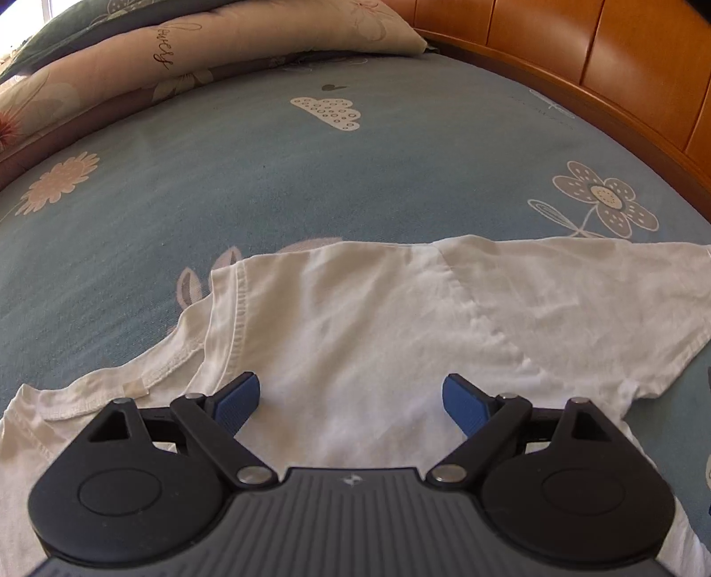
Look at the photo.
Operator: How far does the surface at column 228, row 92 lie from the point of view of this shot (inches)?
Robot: 17.2 in
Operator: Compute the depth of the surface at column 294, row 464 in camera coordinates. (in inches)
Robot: 5.4 in
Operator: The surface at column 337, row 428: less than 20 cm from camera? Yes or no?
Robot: yes
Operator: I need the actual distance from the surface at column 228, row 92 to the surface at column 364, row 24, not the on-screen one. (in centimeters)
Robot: 34.3 cm
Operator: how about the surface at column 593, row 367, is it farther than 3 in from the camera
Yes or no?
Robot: yes
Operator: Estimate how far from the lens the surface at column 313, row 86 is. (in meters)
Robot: 0.439 m
